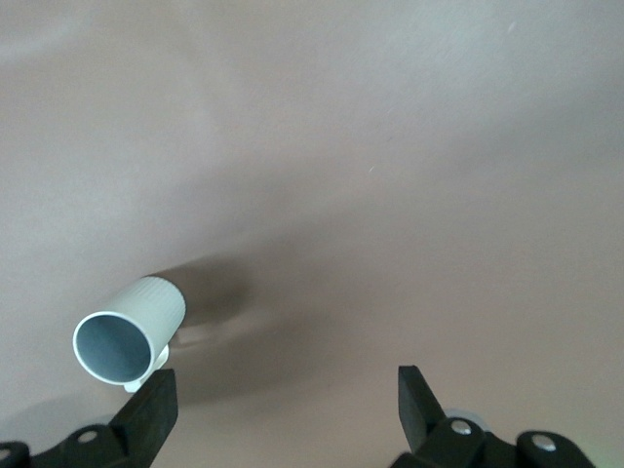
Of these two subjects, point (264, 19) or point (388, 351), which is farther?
point (388, 351)

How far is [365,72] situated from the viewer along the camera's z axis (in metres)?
0.369

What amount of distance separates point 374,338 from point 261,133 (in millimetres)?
271

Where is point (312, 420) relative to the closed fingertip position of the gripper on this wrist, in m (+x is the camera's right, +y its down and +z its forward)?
(0.008, 0.184, 0.330)

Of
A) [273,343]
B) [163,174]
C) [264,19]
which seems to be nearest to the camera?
[264,19]

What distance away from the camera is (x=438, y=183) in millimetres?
397

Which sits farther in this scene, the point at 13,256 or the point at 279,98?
the point at 13,256

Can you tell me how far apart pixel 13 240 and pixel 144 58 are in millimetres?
262

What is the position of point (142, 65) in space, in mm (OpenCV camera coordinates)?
(-173, -171, 377)

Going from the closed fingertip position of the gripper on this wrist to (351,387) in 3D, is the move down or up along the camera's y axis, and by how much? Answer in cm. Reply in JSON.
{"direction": "down", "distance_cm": 13.3}

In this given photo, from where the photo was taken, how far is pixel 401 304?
44.0 cm

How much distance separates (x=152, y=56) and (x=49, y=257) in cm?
26.1

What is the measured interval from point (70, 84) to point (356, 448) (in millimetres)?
552

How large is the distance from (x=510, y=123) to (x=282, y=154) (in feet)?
0.763

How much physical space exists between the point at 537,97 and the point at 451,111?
0.083m

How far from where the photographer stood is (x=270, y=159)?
39.8 centimetres

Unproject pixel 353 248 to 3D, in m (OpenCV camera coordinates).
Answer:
(0.044, 0.014, 0.422)

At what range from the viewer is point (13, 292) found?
0.453 meters

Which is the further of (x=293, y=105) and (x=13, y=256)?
(x=13, y=256)

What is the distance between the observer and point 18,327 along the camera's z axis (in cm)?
46.5

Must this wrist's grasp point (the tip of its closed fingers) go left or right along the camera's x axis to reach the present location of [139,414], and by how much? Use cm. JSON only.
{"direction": "left", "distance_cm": 4.4}

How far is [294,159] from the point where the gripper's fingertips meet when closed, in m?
0.272

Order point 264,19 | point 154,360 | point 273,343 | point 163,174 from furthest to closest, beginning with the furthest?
point 273,343 > point 163,174 > point 264,19 > point 154,360

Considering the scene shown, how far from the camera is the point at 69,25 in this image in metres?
0.369

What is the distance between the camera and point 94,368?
337mm

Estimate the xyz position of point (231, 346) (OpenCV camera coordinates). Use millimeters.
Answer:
(-102, 137, 466)

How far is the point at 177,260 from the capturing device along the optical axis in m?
0.436
